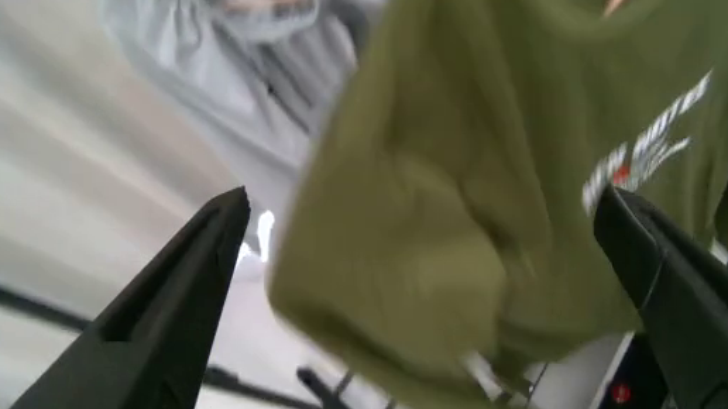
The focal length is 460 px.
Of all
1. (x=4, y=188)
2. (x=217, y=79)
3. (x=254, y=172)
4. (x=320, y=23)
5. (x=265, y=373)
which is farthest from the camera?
(x=265, y=373)

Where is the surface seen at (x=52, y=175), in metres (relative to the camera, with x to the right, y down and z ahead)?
(-0.713, -0.066, 1.077)

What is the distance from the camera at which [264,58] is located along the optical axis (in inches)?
21.28

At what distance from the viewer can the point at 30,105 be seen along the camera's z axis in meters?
0.99

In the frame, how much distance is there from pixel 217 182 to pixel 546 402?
3.473 ft

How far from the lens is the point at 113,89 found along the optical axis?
108.6 centimetres

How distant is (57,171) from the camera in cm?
107.9

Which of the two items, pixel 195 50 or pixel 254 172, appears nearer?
pixel 195 50

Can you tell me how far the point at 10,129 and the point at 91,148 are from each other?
15.8 cm

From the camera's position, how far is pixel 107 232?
1.23 meters

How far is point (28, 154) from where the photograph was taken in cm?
102.5

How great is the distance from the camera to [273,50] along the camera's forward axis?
0.53 meters

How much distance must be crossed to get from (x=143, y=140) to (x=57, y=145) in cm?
18.6

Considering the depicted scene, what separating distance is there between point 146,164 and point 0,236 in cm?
34.7

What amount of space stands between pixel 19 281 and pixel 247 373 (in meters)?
0.62

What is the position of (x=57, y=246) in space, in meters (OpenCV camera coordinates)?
(-0.760, 0.104, 1.161)

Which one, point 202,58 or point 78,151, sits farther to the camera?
point 78,151

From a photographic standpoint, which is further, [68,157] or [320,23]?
[68,157]

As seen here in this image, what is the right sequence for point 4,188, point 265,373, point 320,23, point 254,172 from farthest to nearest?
point 265,373 → point 4,188 → point 254,172 → point 320,23

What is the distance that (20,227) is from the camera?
1081 millimetres

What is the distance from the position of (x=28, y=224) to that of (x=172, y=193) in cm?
33.8

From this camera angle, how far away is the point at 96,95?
1.07 metres

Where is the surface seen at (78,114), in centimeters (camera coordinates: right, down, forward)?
(-64.0, -20.1, 105.4)
